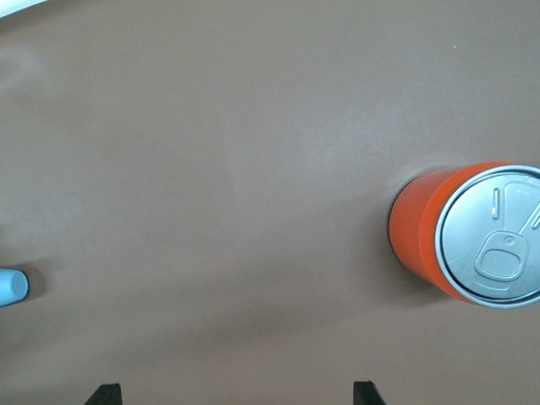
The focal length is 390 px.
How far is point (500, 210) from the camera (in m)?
0.441
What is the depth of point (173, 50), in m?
0.650
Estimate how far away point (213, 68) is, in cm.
64.8
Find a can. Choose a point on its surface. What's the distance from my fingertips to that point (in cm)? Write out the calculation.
Where the fingertips would meet: pixel (238, 388), depth ≈ 16.4 cm
Can: pixel (490, 230), depth ≈ 44.6 cm
Ahead = object depth - fingertip depth = 44.6 - 16.4 = 28.2 cm
Right of the fingertips ≈ 27.0 cm
Down from the fingertips ≈ -7.6 cm
Distance = √(ahead² + right² + down²) = √(28.2² + 27.0² + (-7.6)²) = 39.8 cm
